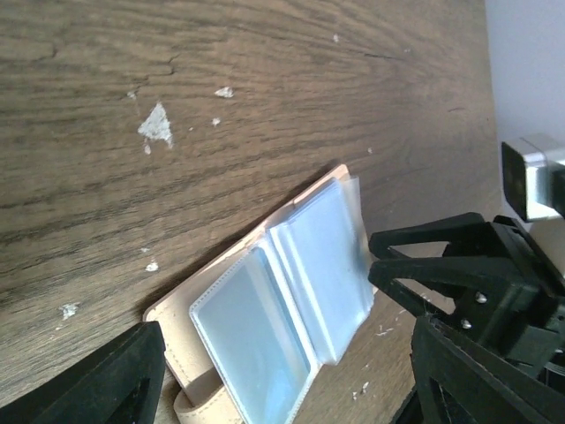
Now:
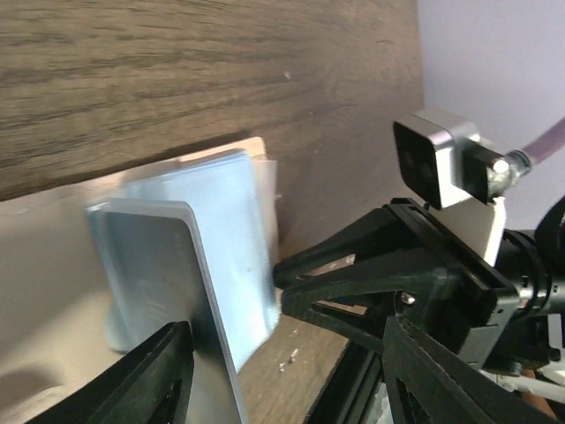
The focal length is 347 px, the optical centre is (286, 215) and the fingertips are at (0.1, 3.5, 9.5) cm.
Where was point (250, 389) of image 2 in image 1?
[328, 408]
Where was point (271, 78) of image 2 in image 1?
[357, 154]
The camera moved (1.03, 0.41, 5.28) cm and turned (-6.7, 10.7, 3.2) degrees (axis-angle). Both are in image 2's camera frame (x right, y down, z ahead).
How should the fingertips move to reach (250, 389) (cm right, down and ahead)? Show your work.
In image 1: (328, 408)
Lens distortion: small
Without the rotation = (328, 408) rotated by (6.7, -10.7, -3.2) degrees = (271, 356)
Parallax in y = 356 - 389 = -33 px
Pixels from centre = 356 - 215 = 141 px
Depth = (focal length * move down - pixels from centre * move ahead) / parallax = (347 * 0.41 - 141 * 5.28) / (-33) = (142.27 - 744.48) / (-33) = -602.21 / (-33) = 18.2 cm
Right of the camera = (x - centre x) * depth / focal length = (250 - 286) * 18.2 / 347 = -1.9 cm
Down from the camera = (y - centre y) * depth / focal length = (389 - 215) * 18.2 / 347 = 9.1 cm
Offset = (right, down, depth) - fingertips = (-1.9, 9.1, 18.2) - (0.1, 3.5, 9.5) = (-2.0, 5.6, 8.7) cm
Would closing now pinch that exact spot? no
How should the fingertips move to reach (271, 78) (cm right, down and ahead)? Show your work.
In image 1: (357, 154)
Lens distortion: small
Without the rotation = (357, 154) rotated by (6.7, -10.7, -3.2) degrees = (288, 111)
Parallax in y = 111 - 78 = 33 px
Pixels from centre = 111 - 215 = -104 px
Depth = (focal length * move down - pixels from centre * move ahead) / parallax = (347 * 0.41 - (-104) * 5.28) / 33 = (142.27 - (-549.12)) / 33 = 691.39 / 33 = 21.0 cm
Right of the camera = (x - centre x) * depth / focal length = (271 - 286) * 21.0 / 347 = -0.9 cm
Down from the camera = (y - centre y) * depth / focal length = (78 - 215) * 21.0 / 347 = -8.3 cm
Offset = (right, down, depth) - fingertips = (-0.9, -8.3, 21.0) - (0.1, 3.5, 9.5) = (-1.0, -11.8, 11.5) cm
Would closing now pinch that exact spot? no
